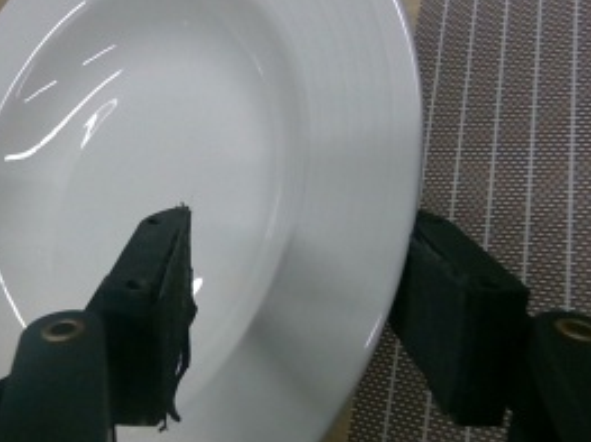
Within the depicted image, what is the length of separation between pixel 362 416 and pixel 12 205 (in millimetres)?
156

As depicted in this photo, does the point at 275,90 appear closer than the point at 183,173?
Yes

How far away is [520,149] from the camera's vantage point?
194 millimetres

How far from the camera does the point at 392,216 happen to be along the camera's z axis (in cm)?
8.6

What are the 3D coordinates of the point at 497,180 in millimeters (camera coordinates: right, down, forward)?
(76, -15, 193)

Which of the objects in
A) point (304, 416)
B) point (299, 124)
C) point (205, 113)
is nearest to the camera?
point (304, 416)

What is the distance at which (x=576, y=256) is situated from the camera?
0.172 m

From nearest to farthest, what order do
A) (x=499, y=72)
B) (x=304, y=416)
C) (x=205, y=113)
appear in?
(x=304, y=416)
(x=205, y=113)
(x=499, y=72)

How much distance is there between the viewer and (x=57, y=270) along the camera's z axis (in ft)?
0.571

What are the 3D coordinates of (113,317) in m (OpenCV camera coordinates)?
(-0.027, 0.014, 0.069)

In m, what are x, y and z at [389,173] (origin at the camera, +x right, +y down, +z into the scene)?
(0.016, -0.008, 0.088)

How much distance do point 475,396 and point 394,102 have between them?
5.0 centimetres

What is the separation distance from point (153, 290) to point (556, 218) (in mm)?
155

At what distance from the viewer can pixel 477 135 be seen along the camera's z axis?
0.666 ft

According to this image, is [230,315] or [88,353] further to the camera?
[230,315]

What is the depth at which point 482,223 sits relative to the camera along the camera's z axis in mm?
188

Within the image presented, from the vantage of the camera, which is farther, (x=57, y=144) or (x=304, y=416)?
(x=57, y=144)

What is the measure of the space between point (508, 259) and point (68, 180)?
0.547ft

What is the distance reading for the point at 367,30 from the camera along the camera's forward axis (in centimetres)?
9.5

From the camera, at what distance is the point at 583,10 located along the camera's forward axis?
20.8 centimetres

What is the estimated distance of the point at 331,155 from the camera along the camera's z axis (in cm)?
9.5

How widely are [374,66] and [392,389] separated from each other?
123 millimetres

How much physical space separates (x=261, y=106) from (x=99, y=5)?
0.279ft
